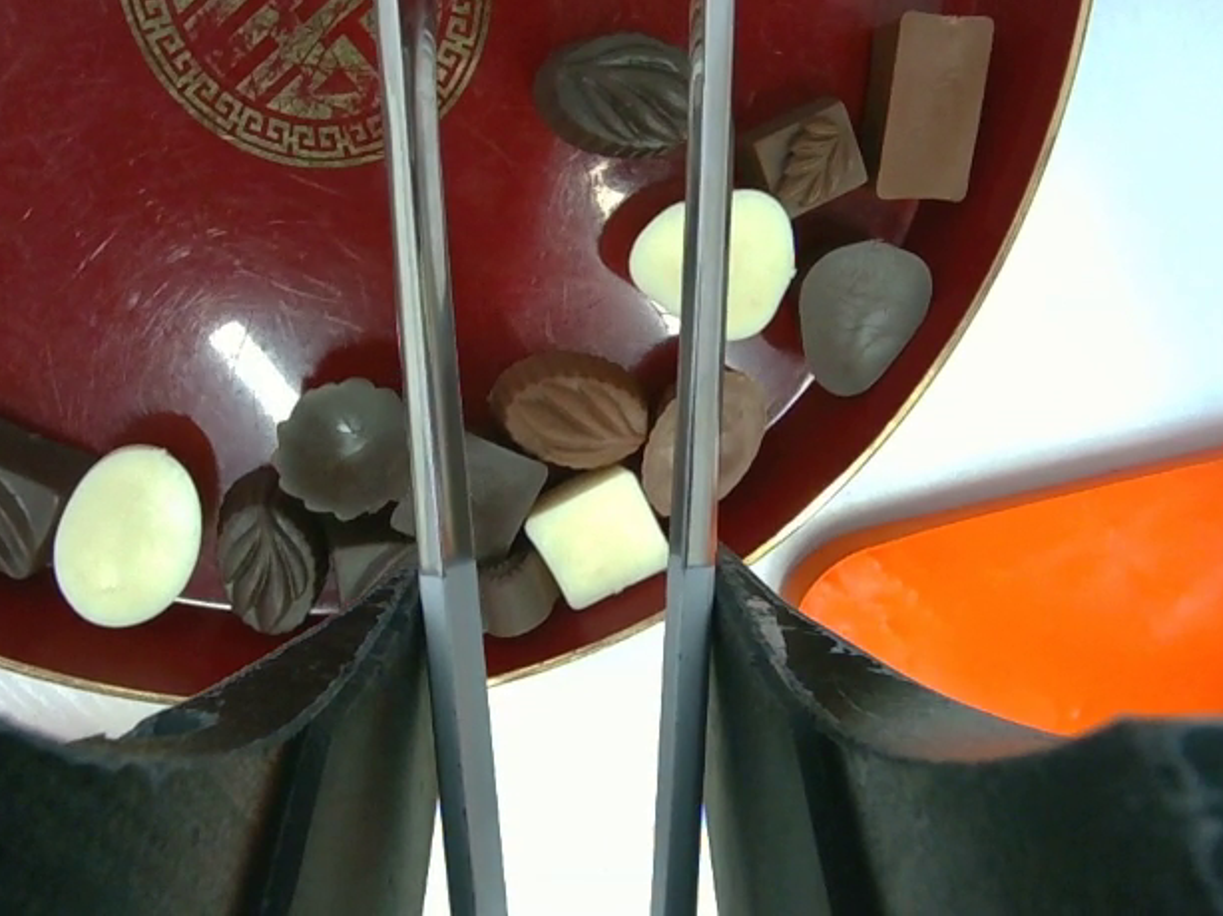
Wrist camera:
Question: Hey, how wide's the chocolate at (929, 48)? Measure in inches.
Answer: 0.9 inches

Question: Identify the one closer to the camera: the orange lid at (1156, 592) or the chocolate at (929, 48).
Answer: The chocolate.

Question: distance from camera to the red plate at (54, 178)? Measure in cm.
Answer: 16.9 centimeters from the camera.

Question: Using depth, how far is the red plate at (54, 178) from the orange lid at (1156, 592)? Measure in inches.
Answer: Looks like 11.9 inches.

